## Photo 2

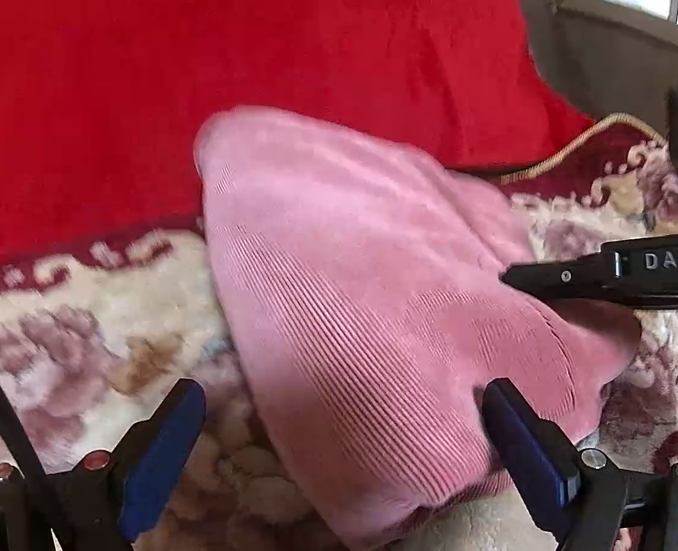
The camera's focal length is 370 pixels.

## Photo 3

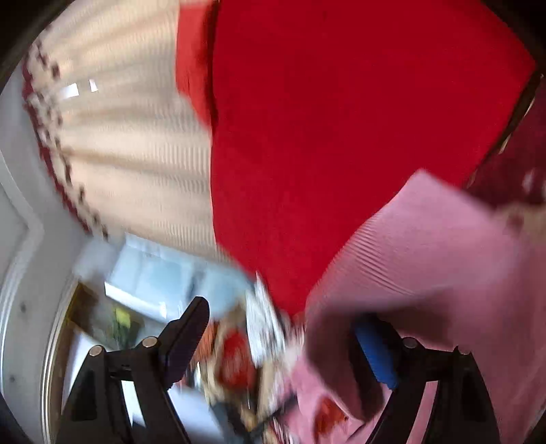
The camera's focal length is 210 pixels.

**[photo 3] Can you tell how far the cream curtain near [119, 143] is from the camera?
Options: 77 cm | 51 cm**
77 cm

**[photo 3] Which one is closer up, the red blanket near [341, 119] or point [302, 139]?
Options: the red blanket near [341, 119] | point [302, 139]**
the red blanket near [341, 119]

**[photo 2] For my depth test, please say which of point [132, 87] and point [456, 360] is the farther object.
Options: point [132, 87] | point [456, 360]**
point [132, 87]

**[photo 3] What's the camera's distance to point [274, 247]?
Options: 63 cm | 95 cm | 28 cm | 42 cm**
63 cm

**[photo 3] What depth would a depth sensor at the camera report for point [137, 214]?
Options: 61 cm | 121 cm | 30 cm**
121 cm

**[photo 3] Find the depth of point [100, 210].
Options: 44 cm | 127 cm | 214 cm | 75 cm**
127 cm

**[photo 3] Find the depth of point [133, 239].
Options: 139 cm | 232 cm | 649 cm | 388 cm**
139 cm

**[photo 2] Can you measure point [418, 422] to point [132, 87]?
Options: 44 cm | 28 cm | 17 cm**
44 cm

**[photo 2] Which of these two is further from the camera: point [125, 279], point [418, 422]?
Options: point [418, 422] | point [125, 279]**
point [125, 279]

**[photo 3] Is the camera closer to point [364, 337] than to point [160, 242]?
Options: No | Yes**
Yes

